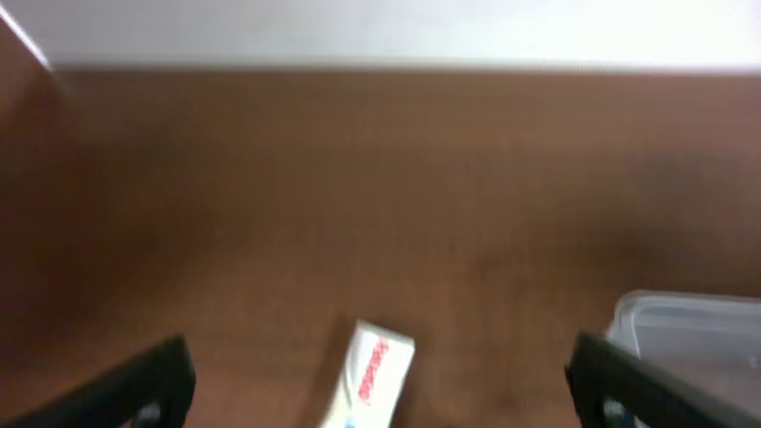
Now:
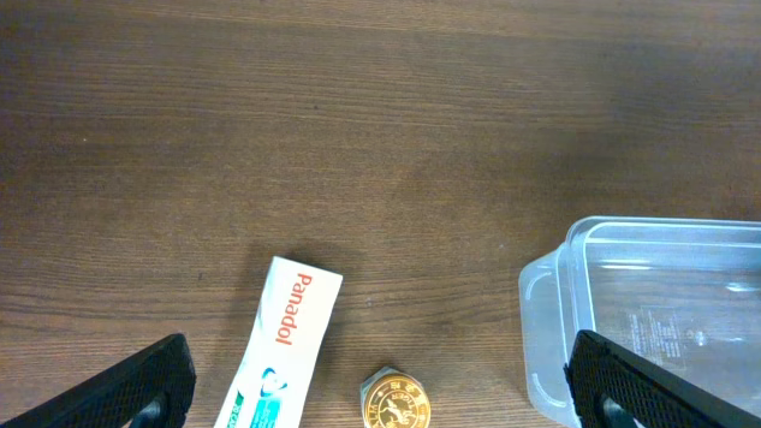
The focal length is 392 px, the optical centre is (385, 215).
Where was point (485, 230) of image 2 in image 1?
[544, 314]
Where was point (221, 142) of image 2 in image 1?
[320, 233]
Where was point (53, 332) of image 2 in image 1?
hidden
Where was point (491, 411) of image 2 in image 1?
out of view
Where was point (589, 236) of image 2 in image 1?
[636, 316]
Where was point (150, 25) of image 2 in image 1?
[274, 147]
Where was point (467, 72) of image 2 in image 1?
[522, 179]
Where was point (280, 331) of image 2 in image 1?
[361, 393]
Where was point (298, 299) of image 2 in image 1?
[377, 366]
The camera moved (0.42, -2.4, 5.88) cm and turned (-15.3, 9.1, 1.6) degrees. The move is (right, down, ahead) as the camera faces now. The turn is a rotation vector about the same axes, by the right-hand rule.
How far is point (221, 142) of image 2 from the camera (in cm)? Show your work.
Match in image 1: (320, 233)
Lens distortion: small
With the camera's turn undone = (320, 233) rotated by (15.3, -9.1, -1.6) degrees = (250, 128)
Shift in x = 250 - 221 = 29 px
Pixels from centre = 250 - 385 = -135 px
Depth = (focal length · move right - pixels from centre · move ahead) / shift = (392 · 0.42 - (-135) · 5.88) / 29 = (164.64 - (-793.8)) / 29 = 958.44 / 29 = 33.0 cm
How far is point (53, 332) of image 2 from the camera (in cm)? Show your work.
Match in image 1: hidden, so can't triangulate
Estimated depth ≈ 26.7 cm
